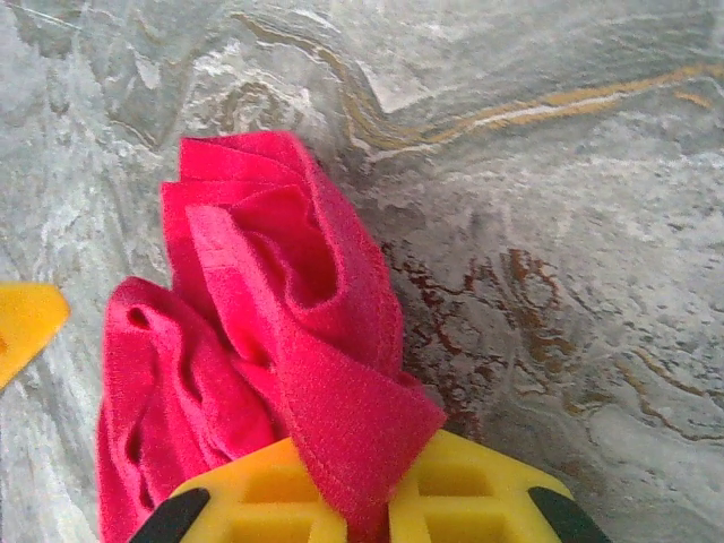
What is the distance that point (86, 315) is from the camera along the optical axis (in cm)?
30.0

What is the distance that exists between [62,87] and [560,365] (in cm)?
35.8

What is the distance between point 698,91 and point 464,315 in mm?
69

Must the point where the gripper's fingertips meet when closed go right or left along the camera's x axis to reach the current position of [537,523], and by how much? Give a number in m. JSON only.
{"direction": "right", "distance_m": 0.021}

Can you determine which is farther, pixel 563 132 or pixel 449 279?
pixel 449 279

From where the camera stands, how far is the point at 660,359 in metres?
0.090

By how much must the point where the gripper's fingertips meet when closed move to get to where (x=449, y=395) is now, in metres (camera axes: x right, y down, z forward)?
(0.023, -0.001, 0.029)

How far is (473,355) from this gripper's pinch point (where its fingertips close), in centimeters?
3.9

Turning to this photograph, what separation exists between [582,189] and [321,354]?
0.227ft

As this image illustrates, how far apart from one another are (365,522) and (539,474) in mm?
27

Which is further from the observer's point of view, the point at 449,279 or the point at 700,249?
the point at 449,279

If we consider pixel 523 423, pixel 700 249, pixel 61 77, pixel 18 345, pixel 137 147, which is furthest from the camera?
pixel 61 77

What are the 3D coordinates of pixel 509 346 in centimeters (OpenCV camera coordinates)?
(3.7, 1.9, 11.1)

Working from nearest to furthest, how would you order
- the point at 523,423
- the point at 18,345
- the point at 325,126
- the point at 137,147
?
the point at 523,423
the point at 325,126
the point at 18,345
the point at 137,147

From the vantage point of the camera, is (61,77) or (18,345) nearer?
(18,345)

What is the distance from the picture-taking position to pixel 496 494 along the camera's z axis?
0.062m

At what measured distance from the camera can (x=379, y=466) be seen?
64mm

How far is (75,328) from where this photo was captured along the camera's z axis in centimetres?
31.7

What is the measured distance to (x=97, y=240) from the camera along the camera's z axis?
279 millimetres

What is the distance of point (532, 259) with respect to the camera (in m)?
0.106

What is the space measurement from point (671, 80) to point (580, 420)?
0.074m

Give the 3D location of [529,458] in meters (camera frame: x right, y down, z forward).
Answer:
(0.041, 0.046, 0.109)

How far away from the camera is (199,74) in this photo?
0.193 metres

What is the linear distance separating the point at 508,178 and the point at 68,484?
0.408 m

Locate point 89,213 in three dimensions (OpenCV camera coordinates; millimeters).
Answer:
(-178, -38, 285)

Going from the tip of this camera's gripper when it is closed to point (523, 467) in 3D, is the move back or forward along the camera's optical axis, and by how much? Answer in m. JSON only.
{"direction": "back", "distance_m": 0.025}

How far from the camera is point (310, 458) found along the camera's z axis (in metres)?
0.066
